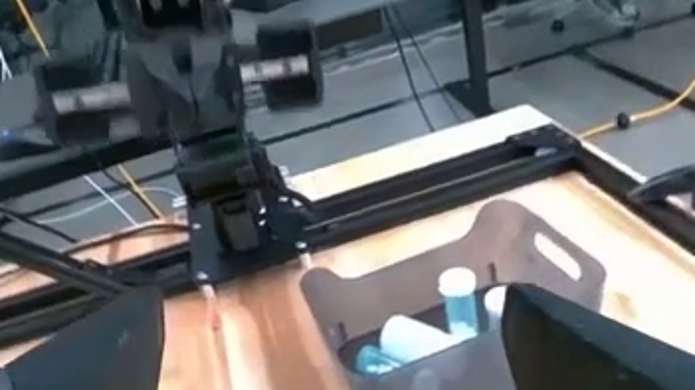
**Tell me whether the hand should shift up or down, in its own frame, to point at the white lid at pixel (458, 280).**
down

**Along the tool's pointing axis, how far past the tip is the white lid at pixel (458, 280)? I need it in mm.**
338

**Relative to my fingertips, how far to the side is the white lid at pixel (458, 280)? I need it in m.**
0.122 right

